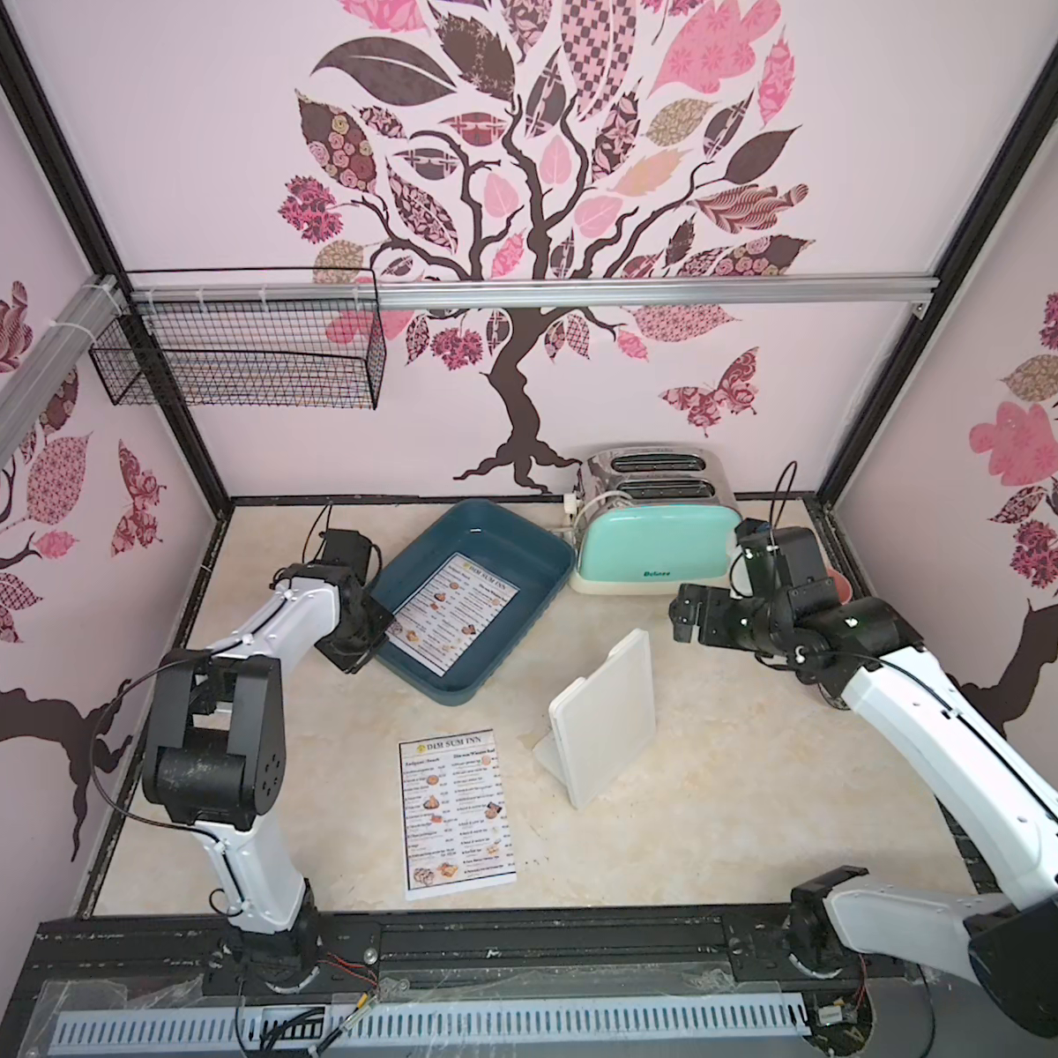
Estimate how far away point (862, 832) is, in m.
0.852
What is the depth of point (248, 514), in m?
1.231
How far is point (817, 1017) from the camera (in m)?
0.760
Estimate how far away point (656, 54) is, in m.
0.740
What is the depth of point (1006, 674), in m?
0.860
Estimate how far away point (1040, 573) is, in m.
0.802
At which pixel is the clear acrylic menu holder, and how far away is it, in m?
(601, 723), 0.755 m
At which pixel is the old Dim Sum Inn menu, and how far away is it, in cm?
(454, 805), 87.1 cm
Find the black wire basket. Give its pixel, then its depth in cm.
(237, 341), 96.7 cm
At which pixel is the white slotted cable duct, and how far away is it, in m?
(791, 1012), 0.719 m
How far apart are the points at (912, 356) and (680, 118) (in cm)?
53.3
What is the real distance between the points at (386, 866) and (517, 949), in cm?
19.2
